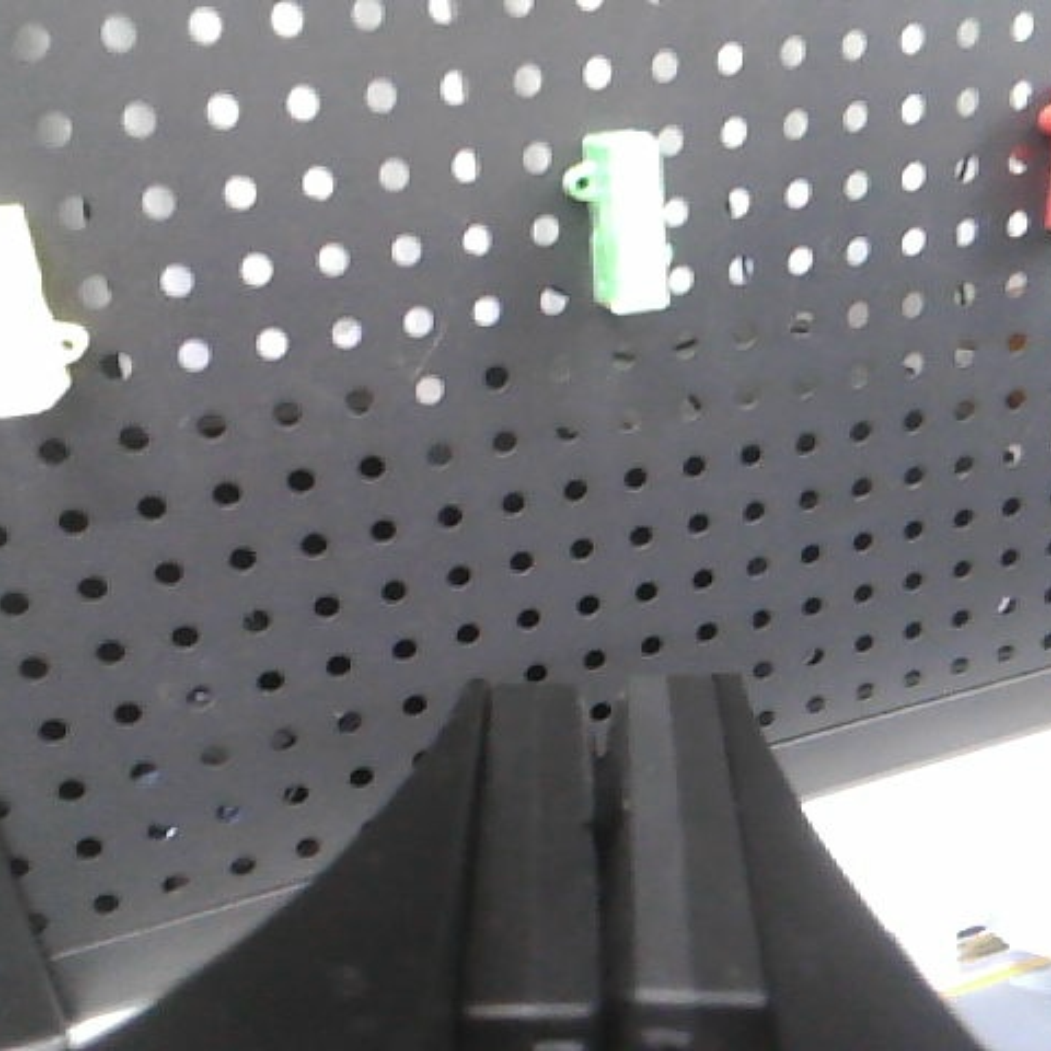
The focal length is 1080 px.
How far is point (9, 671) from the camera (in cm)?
23.7
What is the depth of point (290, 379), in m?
0.241
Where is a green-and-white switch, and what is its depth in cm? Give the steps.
Location: (616, 180)
Endpoints: (609, 133), (627, 314)
Apparent size = sqrt((627 - 609)^2 + (314 - 133)^2) = 182 px
Actual size ≈ 4.0 cm
Depth = focal length * actual size / apparent size = 1080 * 4.0 / 182 = 23.7 cm
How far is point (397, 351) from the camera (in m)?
0.250
